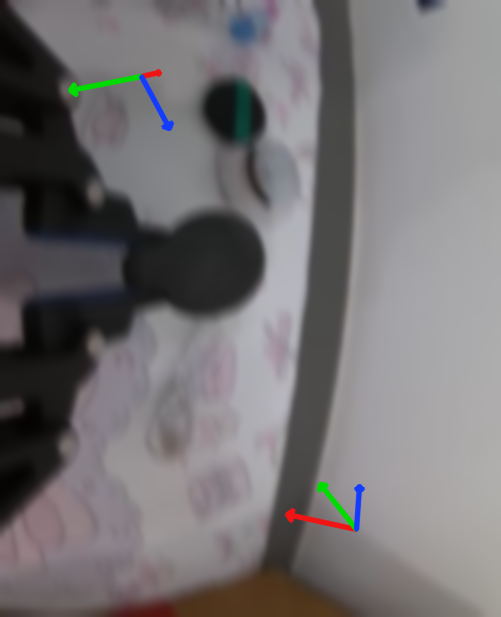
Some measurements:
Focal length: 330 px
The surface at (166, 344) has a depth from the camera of 6 inches.
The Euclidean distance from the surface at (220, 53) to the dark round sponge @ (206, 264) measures 6 inches.
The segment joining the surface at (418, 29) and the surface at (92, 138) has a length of 12 inches.
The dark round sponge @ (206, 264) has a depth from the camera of 4 inches.
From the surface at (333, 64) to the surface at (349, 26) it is 4 inches.
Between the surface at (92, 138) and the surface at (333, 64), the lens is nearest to the surface at (92, 138).
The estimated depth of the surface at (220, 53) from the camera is 6 inches.
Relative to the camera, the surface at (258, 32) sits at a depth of 6 inches.
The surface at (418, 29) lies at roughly 8 inches from the camera.
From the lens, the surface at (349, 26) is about 10 inches away.
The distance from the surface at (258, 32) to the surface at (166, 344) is 8 inches.
